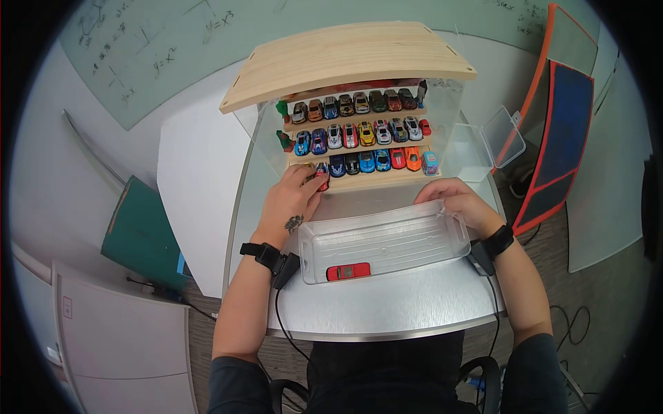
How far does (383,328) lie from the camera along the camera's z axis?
12.10 inches

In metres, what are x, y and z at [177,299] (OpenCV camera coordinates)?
(-1.102, 0.637, 1.079)

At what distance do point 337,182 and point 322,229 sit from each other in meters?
0.10

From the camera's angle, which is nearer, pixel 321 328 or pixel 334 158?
pixel 321 328

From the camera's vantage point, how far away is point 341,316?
1.078 ft

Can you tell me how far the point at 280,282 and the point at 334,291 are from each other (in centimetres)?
9.5

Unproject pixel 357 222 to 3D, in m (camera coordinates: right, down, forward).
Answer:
(0.042, 0.026, 0.391)

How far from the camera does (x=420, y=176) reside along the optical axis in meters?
0.40

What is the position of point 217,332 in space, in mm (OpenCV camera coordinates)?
(-198, 211, 275)

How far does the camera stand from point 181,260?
978 millimetres

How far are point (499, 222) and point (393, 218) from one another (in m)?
0.20

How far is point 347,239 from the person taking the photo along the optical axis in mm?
383

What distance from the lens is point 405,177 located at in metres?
0.41

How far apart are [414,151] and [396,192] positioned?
0.09 meters

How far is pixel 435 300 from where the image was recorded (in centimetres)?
30.7

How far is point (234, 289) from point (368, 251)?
242 millimetres

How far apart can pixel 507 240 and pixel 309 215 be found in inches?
13.93

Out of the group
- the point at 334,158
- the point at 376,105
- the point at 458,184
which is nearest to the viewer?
the point at 458,184

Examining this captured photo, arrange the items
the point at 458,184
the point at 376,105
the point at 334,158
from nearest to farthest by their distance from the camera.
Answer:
the point at 458,184, the point at 376,105, the point at 334,158

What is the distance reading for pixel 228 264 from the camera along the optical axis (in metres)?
0.40

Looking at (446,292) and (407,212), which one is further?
(407,212)

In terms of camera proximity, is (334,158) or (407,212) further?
(334,158)

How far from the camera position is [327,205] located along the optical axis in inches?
16.52
